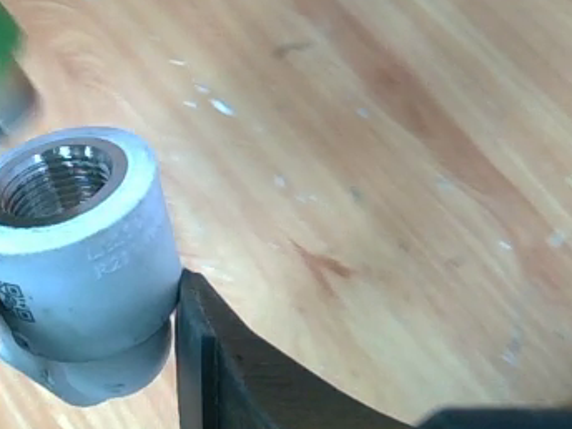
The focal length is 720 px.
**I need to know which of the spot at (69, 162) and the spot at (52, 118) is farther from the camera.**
The spot at (52, 118)

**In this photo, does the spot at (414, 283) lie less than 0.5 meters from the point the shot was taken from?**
Yes

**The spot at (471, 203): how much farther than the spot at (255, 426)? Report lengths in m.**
0.204 meters

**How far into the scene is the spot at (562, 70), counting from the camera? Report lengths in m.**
0.274 meters

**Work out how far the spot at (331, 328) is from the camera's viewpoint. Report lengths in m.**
0.285 meters

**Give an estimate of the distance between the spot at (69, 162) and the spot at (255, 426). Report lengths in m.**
0.072 meters

